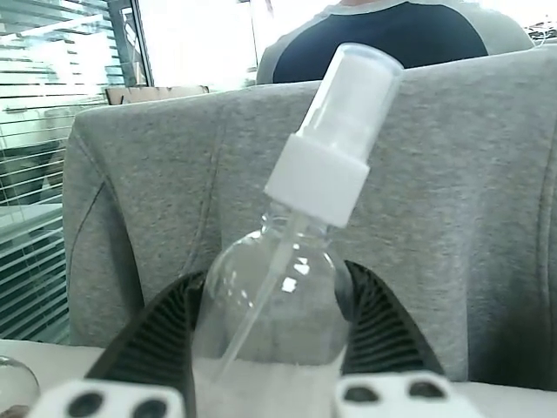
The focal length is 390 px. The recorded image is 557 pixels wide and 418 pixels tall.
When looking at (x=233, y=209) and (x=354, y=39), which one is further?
(x=354, y=39)

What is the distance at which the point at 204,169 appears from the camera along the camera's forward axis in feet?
0.91

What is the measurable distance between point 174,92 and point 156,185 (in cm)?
90.6

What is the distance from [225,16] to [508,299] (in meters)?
1.54

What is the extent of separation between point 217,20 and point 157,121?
4.476 ft

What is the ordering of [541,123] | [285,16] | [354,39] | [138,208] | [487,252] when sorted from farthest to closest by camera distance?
[285,16] > [354,39] > [138,208] > [487,252] > [541,123]

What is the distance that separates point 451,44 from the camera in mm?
542

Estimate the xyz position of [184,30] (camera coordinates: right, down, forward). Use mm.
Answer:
(-349, -606, 1337)

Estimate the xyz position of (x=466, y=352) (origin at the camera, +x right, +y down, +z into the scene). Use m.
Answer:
(0.112, 0.090, 0.247)

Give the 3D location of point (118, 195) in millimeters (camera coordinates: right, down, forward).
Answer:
(-143, -12, 334)

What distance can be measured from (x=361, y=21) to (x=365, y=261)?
18.12 inches

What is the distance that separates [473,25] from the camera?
542mm

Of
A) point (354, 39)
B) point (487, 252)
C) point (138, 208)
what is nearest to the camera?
point (487, 252)

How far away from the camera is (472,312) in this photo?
0.26 meters

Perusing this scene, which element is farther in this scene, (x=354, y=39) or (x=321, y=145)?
(x=354, y=39)

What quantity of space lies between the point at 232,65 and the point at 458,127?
148.1 centimetres

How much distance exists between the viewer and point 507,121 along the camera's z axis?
0.673 feet

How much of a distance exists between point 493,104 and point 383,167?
6.3 cm

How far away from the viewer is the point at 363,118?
94 mm

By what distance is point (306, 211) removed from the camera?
0.09 m

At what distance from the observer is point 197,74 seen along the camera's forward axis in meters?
1.39

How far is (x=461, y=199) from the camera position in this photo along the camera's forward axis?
21.9cm

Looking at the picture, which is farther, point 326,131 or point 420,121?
point 420,121
